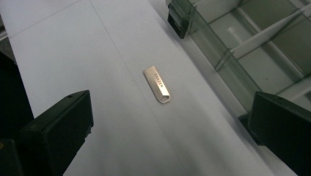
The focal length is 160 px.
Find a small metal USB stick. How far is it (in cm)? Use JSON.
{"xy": [157, 84], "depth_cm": 15.5}
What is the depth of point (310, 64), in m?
0.133
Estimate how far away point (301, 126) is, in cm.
6.3
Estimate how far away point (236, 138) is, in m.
0.138
